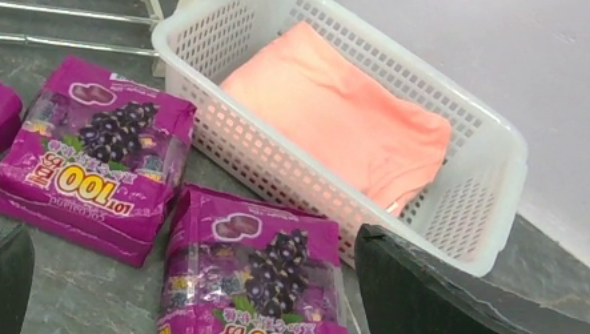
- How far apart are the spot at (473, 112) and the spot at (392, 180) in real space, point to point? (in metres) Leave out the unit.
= 0.130
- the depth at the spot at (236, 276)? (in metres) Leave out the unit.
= 0.413
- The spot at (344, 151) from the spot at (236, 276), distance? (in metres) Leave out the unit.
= 0.215
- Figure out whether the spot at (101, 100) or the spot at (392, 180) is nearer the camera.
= spot at (101, 100)
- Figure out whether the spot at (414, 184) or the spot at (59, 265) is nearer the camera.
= spot at (59, 265)
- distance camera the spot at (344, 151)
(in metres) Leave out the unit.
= 0.585
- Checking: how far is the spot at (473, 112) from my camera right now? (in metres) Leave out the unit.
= 0.663
